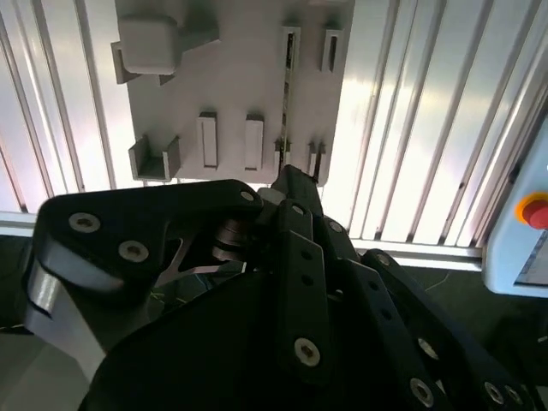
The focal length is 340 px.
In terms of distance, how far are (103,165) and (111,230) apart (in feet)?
1.129

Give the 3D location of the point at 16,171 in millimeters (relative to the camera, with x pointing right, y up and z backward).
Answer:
(-296, 36, -387)

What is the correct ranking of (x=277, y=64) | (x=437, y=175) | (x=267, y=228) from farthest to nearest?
(x=437, y=175) → (x=277, y=64) → (x=267, y=228)

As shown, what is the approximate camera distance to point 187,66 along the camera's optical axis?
0.315 meters

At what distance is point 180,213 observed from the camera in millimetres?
93

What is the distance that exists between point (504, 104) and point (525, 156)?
0.057 metres

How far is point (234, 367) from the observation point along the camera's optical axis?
0.064 meters

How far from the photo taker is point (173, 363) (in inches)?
2.38

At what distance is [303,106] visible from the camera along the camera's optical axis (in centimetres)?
33.1

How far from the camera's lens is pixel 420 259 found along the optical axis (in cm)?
42.8

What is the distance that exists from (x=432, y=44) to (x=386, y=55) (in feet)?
0.136

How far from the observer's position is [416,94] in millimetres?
330

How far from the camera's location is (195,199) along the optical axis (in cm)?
10.1

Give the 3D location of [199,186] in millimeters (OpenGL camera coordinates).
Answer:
(-23, 5, -107)

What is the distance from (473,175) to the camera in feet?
1.216

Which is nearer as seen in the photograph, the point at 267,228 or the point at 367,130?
the point at 267,228

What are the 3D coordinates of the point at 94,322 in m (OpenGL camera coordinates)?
(-0.036, -0.024, -0.069)

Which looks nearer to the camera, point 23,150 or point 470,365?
point 470,365

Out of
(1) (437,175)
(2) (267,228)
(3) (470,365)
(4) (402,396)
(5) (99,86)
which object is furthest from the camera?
(1) (437,175)

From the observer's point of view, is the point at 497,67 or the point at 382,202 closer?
the point at 497,67

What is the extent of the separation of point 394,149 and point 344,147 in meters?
0.053

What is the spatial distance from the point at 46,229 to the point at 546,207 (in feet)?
1.334

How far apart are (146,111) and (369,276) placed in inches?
12.03
